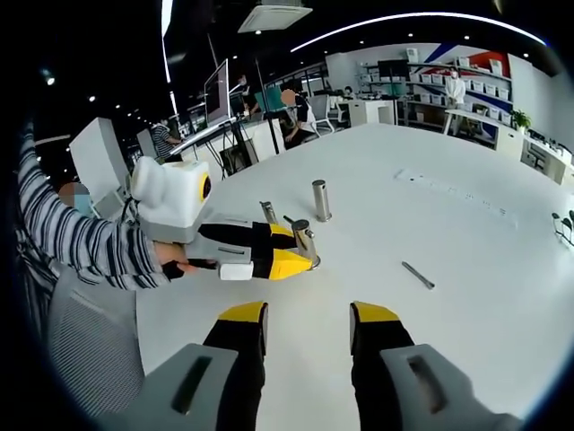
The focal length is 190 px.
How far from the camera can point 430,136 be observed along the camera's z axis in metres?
0.621

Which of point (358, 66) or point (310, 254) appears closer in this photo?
point (310, 254)

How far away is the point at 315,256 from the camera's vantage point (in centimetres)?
22.0

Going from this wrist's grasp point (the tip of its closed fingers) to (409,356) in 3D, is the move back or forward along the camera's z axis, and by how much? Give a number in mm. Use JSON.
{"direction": "back", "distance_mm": 78}

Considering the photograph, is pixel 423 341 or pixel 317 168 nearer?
pixel 423 341

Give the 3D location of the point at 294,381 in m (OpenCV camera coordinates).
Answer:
(-0.004, 0.143, 0.124)

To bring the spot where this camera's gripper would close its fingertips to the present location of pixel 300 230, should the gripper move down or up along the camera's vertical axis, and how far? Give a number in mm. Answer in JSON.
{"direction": "up", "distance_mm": 51}

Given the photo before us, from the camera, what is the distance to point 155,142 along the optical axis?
3110 millimetres

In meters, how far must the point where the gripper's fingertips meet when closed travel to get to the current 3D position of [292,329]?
0.067

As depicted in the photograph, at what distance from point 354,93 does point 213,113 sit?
216.82 inches

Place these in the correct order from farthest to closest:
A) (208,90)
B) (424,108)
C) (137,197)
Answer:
(424,108) → (208,90) → (137,197)

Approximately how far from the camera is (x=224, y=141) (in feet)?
5.847

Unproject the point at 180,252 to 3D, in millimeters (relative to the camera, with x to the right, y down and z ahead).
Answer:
(-111, 31, 152)

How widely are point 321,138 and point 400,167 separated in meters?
0.430

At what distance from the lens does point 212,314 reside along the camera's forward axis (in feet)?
0.643

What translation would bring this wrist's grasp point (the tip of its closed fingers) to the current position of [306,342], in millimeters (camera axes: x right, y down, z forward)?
(3, 56, 30)

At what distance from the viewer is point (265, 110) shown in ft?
5.464

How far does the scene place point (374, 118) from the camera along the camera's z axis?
117.00 inches

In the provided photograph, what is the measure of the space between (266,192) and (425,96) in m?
5.447

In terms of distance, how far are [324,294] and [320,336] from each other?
0.165 ft

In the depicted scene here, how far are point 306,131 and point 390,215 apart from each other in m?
2.299

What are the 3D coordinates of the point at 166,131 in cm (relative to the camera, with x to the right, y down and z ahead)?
(-292.8, -196.1, 311.4)

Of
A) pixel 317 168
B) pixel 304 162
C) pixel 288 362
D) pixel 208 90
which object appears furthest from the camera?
pixel 208 90

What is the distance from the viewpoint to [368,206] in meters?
0.311

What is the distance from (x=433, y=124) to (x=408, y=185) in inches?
202.34

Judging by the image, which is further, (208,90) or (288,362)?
(208,90)

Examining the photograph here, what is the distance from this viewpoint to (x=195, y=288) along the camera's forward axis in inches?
9.21
